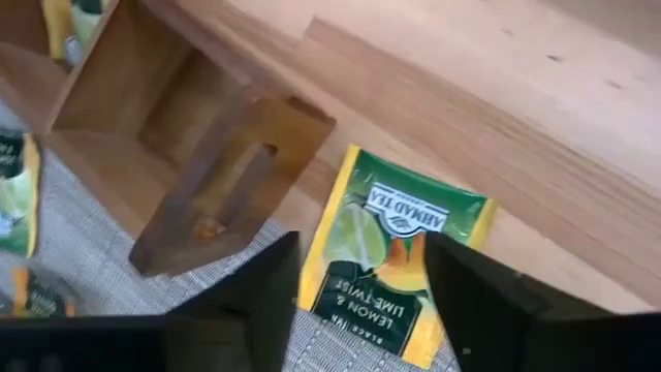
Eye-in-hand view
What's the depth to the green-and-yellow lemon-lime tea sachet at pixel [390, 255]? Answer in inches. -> It's about 6 inches away.
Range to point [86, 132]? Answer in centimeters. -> Roughly 14 centimeters.
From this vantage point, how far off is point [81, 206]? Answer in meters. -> It's about 0.19 meters away.
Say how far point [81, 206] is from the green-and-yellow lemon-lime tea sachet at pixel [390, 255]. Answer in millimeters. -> Best guess: 182 millimeters.
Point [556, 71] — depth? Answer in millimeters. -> 127 millimeters or so.
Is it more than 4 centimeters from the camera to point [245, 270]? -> Yes
